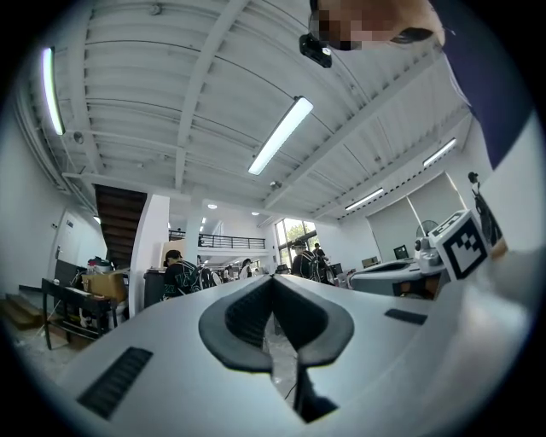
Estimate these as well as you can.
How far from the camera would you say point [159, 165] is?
1.623m

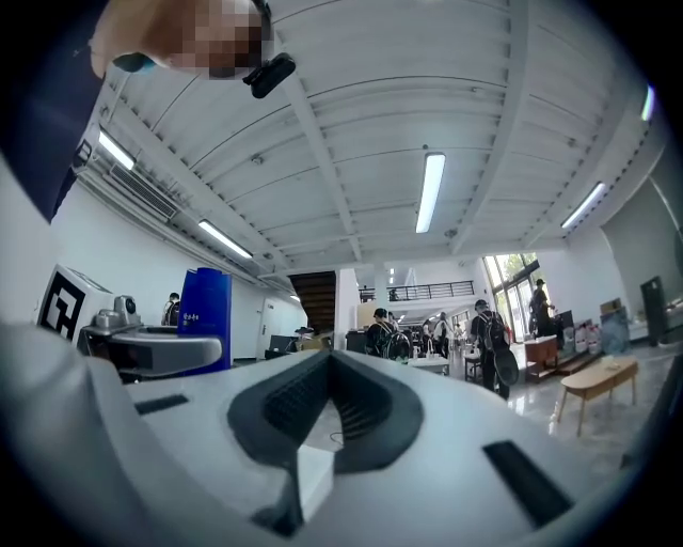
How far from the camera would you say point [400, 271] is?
7.338m

